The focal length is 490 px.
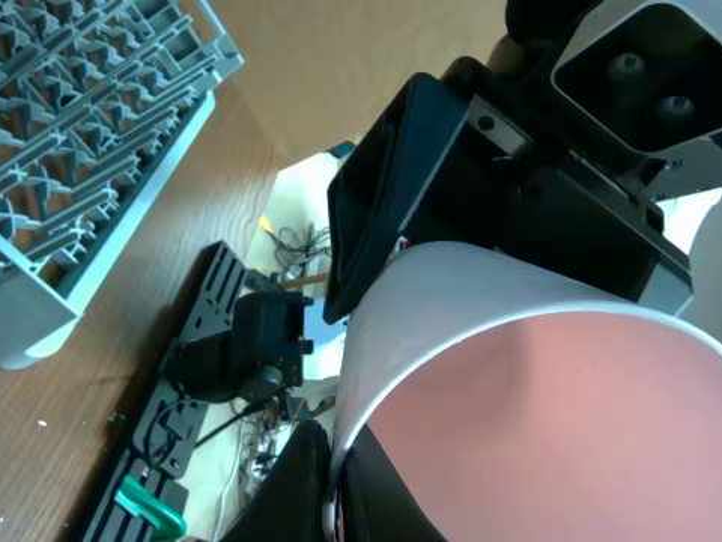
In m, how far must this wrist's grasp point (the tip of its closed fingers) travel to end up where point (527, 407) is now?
0.065

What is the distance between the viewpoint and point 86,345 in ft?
1.366

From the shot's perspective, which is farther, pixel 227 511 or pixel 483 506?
pixel 227 511

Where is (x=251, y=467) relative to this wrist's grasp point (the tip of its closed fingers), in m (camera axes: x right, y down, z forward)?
(-0.414, 0.722, 1.759)

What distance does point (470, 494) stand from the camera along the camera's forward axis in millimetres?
126

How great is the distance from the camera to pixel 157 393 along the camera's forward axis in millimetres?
437

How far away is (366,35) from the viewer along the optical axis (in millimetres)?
789

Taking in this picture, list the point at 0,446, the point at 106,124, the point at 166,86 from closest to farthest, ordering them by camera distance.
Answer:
the point at 0,446, the point at 106,124, the point at 166,86

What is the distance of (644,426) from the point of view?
0.360 feet

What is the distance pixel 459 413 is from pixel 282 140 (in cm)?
83.8

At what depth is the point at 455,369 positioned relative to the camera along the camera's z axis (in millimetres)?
143

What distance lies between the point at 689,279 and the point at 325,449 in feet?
0.499

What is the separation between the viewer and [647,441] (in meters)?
0.109

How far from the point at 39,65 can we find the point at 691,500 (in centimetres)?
55.5

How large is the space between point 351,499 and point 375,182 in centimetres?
12.9

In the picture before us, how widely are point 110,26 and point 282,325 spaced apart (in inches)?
16.83

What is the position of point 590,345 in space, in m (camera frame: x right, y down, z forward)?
(0.054, 0.018, 0.119)

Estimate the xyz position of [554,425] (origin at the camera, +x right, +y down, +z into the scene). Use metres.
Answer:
(0.049, 0.039, 0.128)

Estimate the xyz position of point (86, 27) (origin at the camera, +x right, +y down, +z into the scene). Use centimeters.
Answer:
(-29.0, -25.7, 49.4)

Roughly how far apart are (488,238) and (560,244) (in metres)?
0.025

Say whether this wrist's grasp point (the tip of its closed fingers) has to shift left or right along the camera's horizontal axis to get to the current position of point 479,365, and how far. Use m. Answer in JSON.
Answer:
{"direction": "right", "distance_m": 0.041}

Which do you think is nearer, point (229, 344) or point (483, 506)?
point (483, 506)

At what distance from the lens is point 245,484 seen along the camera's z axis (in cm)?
182.6

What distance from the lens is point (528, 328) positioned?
0.444 feet

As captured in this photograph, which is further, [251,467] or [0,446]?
[251,467]

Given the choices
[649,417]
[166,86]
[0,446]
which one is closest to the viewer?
[649,417]

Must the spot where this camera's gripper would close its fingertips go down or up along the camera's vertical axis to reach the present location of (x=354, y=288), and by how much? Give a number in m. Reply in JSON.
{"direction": "up", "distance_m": 0.029}
